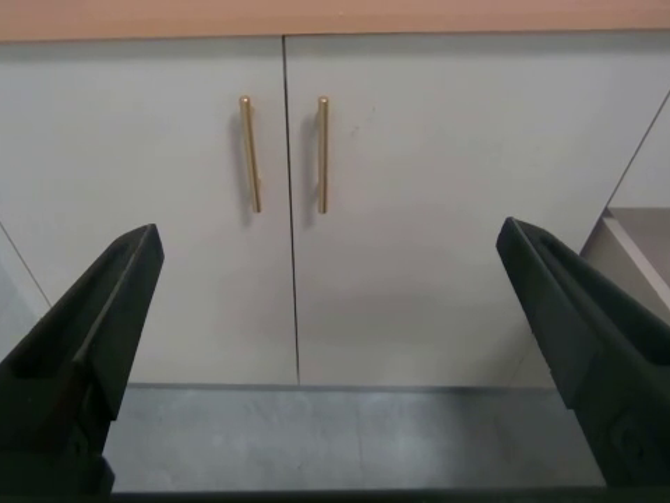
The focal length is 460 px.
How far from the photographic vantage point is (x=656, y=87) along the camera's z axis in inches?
19.75

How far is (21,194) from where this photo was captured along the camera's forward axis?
0.547 m

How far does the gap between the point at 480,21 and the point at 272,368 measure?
0.670m

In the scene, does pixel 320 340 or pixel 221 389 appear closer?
pixel 320 340

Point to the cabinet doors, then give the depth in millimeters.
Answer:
(271, 280), 688 millimeters

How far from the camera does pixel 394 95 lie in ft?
1.596

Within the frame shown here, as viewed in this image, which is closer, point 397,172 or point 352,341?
point 397,172

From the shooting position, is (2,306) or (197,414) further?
(197,414)

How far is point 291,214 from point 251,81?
185mm

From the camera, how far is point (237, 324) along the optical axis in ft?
2.504

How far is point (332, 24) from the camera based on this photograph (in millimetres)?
428

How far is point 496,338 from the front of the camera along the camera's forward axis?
82.0 centimetres

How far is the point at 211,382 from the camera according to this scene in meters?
0.898

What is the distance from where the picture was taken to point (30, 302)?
0.693 m

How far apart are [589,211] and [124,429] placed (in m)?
0.958

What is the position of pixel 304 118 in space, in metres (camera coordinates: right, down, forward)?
(-0.035, -0.146, 0.499)

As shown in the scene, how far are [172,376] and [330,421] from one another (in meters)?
0.353

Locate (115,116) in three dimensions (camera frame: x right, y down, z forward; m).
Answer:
(-0.243, -0.149, 0.481)
